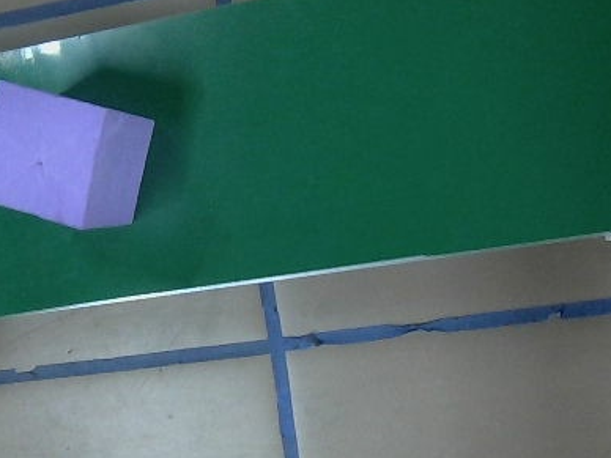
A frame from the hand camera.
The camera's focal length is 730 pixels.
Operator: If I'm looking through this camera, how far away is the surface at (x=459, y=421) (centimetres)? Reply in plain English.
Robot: 45.7 cm, roughly.
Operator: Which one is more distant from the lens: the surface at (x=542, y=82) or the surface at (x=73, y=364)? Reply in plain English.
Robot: It's the surface at (x=73, y=364).
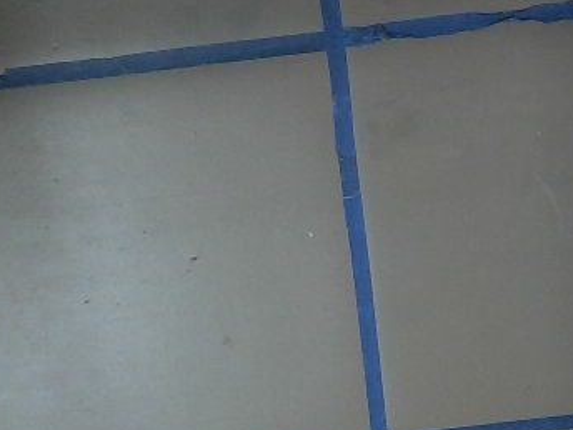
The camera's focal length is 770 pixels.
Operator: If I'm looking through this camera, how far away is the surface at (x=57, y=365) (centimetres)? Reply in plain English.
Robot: 46.3 cm, roughly.
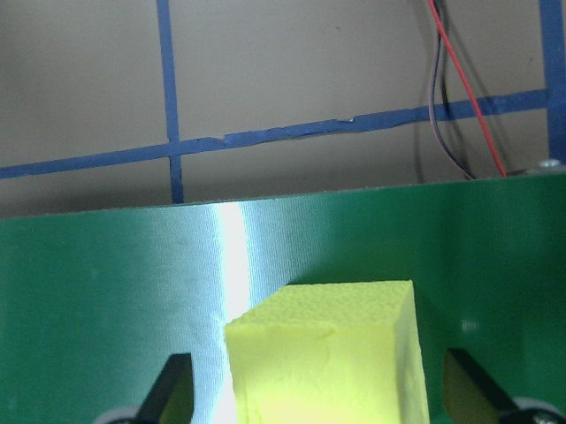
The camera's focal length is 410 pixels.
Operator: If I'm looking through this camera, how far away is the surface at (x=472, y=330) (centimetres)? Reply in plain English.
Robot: 16.7 cm, roughly.
